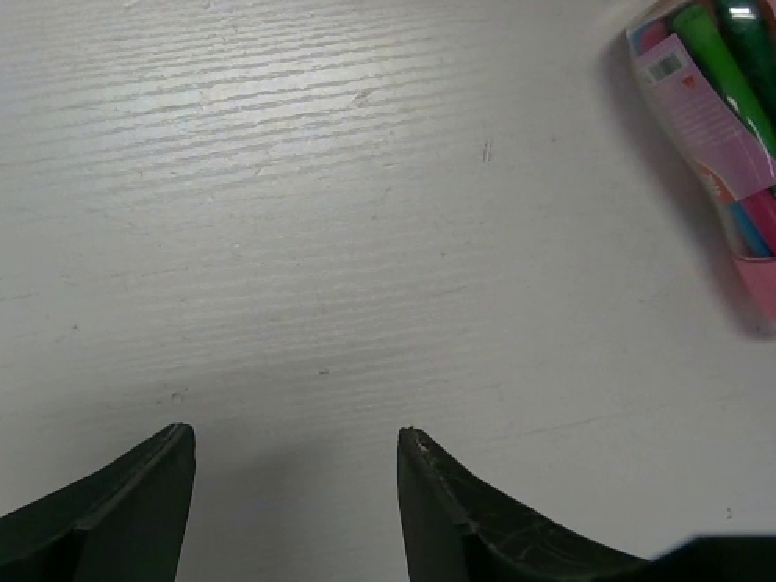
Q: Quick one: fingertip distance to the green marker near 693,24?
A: 17.4 cm.
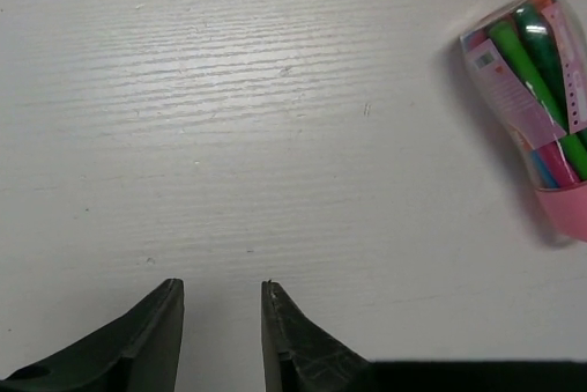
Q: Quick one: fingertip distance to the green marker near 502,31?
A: 18.0 cm.
